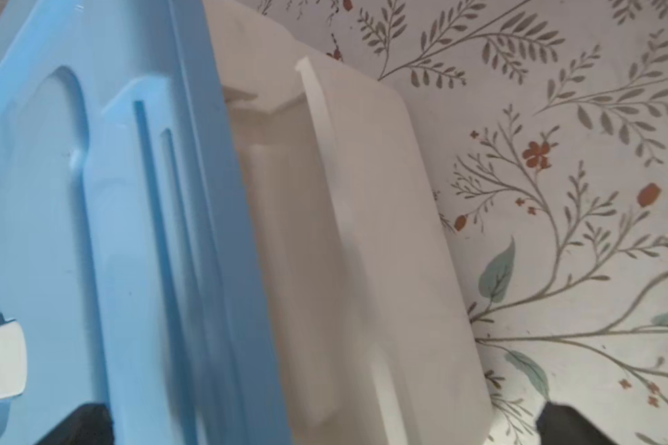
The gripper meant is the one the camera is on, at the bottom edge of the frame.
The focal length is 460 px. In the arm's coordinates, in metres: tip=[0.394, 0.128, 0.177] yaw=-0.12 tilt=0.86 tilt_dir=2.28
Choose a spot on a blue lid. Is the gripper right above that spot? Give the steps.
Blue lid: at (76, 219)
Going straight down, the gripper lands at: (543, 302)
Offset right in the image ~ -0.077 m
Offset up in the image ~ 0.041 m
Image right, in the arm's axes = (cos(yaw), sin(yaw)) = (cos(-0.12), sin(-0.12)) = (0.993, -0.120)
Image up, in the arm's axes = (-sin(yaw), cos(yaw)) = (0.120, 0.993)
Move = offset right * image right + offset up * image up = -0.077 * (0.993, -0.120) + 0.041 * (0.120, 0.993) = (-0.072, 0.050) m
New position = tip + move = (0.394, 0.128) + (-0.072, 0.050) = (0.322, 0.178) m
Length of the move = sqrt((-0.072)**2 + 0.050**2) = 0.088 m
Lined up (within 0.02 m)? 0.088 >= 0.02, so no
